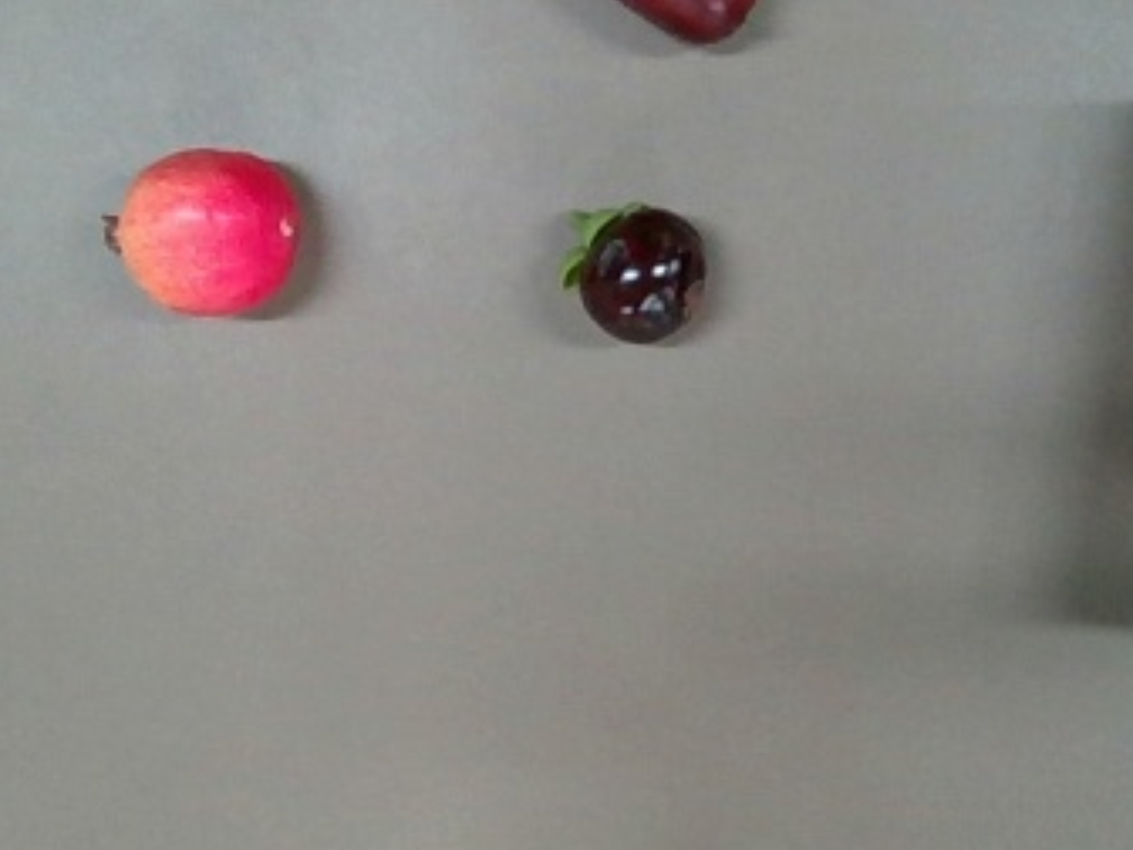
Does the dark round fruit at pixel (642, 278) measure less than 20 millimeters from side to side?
no
